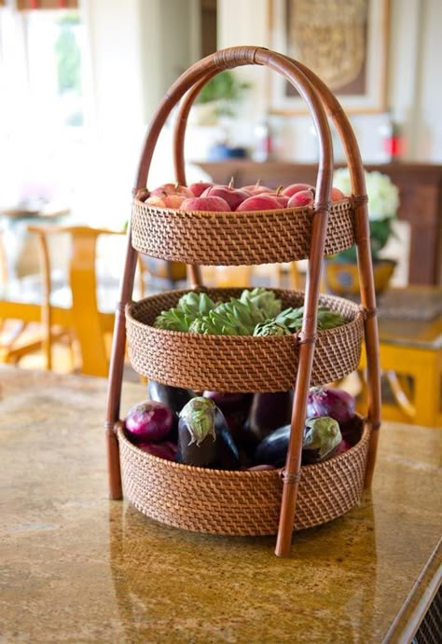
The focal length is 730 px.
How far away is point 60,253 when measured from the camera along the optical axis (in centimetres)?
560

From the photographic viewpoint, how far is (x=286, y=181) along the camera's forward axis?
480cm

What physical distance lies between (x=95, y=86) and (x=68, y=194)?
88 centimetres

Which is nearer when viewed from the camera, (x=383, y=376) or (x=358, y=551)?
(x=358, y=551)

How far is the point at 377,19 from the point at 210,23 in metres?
1.74

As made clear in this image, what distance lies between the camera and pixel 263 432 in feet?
2.96

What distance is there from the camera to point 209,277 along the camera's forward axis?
3.31m

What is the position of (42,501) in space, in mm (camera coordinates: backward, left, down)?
(-926, 225, 227)

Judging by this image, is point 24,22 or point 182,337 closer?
point 182,337

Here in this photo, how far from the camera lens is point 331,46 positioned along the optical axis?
472cm

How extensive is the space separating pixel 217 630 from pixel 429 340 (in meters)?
1.63

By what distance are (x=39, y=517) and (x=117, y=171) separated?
5.06 m

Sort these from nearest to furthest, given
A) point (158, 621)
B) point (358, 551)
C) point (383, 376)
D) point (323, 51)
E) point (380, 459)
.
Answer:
1. point (158, 621)
2. point (358, 551)
3. point (380, 459)
4. point (383, 376)
5. point (323, 51)

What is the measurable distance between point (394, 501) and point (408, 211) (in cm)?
384

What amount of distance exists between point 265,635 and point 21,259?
412 centimetres

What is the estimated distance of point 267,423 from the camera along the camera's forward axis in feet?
2.95

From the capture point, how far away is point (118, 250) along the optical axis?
5.78m

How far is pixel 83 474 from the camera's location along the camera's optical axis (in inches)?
39.4

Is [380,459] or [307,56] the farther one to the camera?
[307,56]

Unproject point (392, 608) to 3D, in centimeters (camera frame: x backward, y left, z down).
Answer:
(-71, -16, 28)

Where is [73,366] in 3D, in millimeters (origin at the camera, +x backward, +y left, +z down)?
(-3992, 803, 243)

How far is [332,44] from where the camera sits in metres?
4.71

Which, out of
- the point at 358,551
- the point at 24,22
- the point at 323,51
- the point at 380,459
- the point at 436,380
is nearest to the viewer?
the point at 358,551
